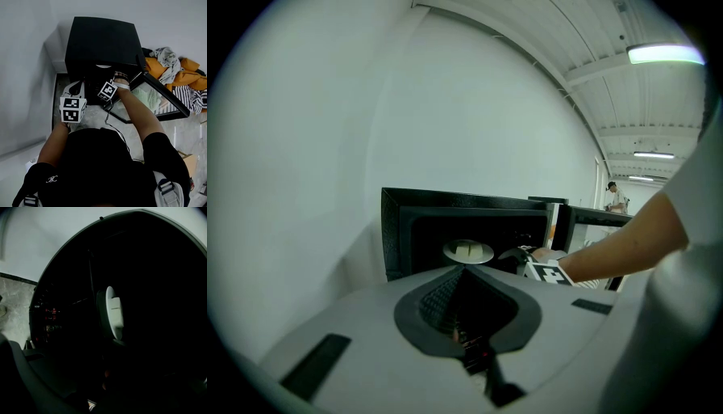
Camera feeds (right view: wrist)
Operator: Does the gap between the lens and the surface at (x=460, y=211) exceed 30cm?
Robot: no
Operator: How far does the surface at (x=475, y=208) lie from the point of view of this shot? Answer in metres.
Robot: It's about 0.175m away.
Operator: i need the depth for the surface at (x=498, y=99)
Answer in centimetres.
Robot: Somewhere near 67.9cm.
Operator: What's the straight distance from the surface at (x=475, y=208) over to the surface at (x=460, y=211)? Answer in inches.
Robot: 1.0in or so.
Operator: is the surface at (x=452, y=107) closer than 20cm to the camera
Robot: no
